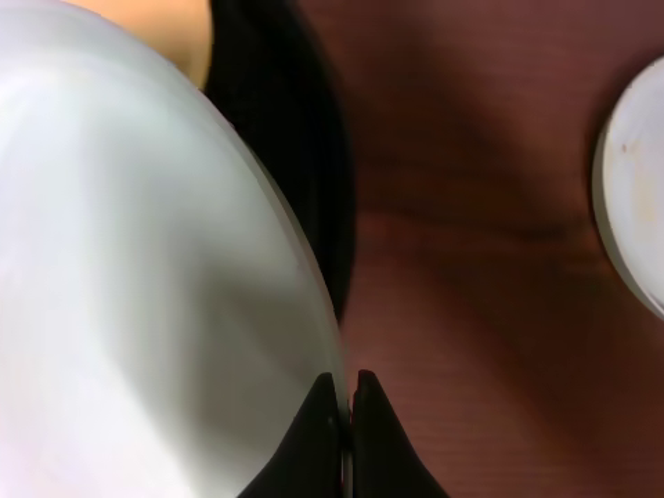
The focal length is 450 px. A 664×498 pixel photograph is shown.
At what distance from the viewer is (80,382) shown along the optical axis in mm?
141

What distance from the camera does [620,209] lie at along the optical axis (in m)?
0.268

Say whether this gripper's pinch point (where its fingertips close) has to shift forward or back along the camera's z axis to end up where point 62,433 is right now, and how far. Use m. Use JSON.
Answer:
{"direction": "forward", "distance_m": 0.049}

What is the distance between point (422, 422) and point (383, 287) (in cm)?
7.4

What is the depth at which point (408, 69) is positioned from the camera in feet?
0.844

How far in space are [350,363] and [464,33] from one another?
0.204 meters

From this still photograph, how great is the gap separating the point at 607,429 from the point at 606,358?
1.56 inches

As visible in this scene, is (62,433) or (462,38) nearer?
(62,433)

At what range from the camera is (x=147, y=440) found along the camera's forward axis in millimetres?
136

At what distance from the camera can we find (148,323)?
0.132 m

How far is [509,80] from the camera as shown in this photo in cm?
26.9

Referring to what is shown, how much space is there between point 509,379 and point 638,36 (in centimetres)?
24.1

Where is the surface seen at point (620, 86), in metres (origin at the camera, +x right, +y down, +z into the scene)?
(0.186, -0.105, 0.282)

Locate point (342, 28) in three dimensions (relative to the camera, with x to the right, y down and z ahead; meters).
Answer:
(0.006, -0.125, 0.253)

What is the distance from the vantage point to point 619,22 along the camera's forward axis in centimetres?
28.8

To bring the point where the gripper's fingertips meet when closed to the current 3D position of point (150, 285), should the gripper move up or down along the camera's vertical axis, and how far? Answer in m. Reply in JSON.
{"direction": "up", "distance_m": 0.024}

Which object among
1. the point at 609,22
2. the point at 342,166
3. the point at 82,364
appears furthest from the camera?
the point at 609,22

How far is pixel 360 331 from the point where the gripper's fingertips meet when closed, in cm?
14.1

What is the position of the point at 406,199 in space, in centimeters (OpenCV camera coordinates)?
(4.1, -2.7, 24.8)

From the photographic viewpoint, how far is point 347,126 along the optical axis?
0.810 feet

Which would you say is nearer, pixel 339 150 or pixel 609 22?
pixel 339 150

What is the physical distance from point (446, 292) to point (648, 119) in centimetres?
17.8

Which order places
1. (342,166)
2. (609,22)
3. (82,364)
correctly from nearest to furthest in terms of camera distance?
1. (82,364)
2. (342,166)
3. (609,22)

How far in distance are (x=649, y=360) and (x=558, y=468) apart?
0.086m

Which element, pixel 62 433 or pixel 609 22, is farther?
pixel 609 22

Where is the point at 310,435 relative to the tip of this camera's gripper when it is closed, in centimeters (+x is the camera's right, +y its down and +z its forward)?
(-0.5, -0.6, -2.5)

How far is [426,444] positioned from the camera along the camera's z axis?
23.4 centimetres
